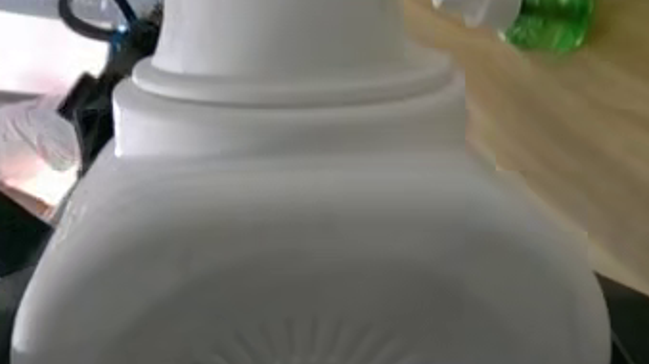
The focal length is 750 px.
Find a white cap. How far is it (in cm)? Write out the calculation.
Pixel: (485, 0)
Edge pixels: (433, 3), (521, 3)
Span in the image = 521 - 433 = 88 px
Physical span ≈ 4.5 cm
Distance = focal length × physical span / span in the image = 750 × 4.5 / 88 = 38.4 cm
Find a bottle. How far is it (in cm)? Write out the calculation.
Pixel: (540, 10)
Edge pixels: (441, 10), (592, 10)
Span in the image = 592 - 441 = 151 px
Physical span ≈ 7.1 cm
Distance = focal length × physical span / span in the image = 750 × 7.1 / 151 = 35.3 cm
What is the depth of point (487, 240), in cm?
6.2
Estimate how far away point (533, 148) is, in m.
0.392
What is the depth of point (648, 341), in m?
0.070
